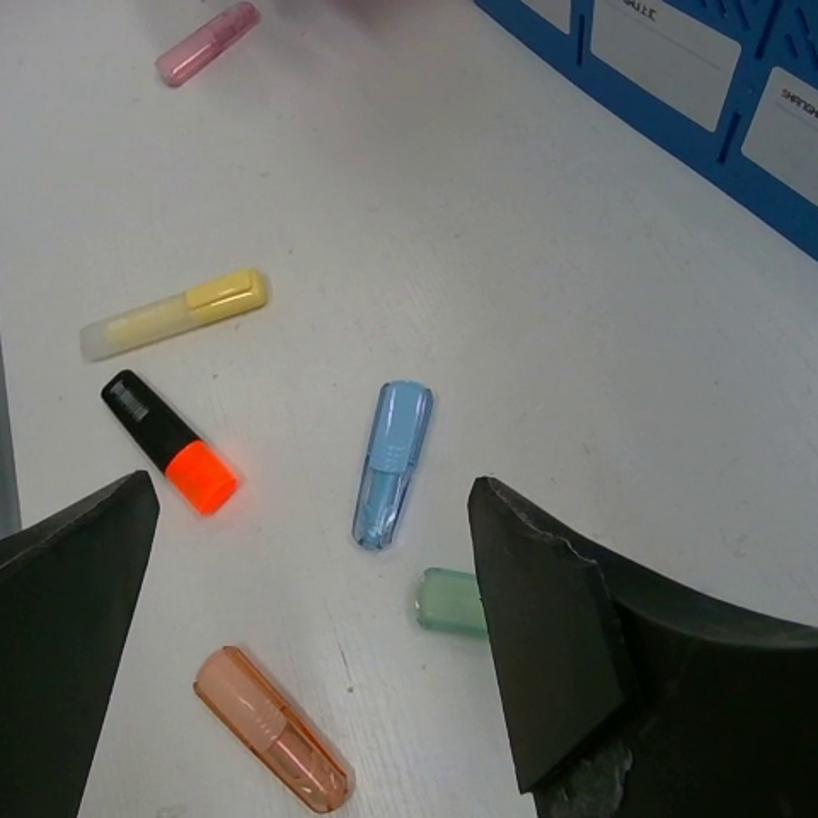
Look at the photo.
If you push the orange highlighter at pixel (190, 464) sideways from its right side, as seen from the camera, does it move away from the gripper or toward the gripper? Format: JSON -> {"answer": "away from the gripper"}
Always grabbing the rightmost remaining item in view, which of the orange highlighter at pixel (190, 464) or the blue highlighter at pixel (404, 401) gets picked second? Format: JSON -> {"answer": "the orange highlighter"}
